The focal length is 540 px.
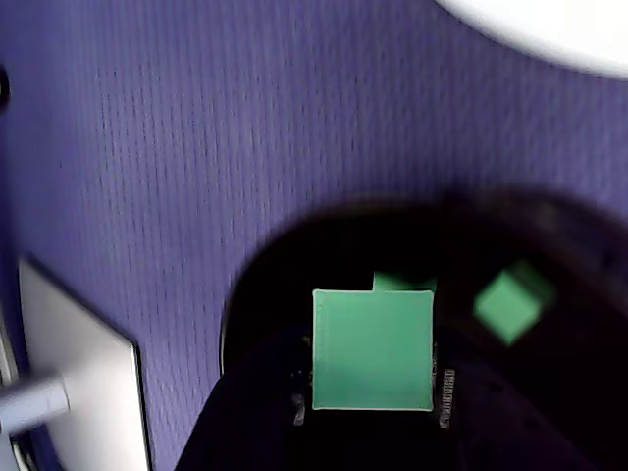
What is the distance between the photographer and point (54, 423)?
1.283 feet

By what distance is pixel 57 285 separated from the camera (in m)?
0.337

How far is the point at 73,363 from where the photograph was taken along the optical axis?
34.2 centimetres

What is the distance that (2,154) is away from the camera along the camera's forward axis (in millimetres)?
339

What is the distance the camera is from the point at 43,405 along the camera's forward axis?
33.2 cm
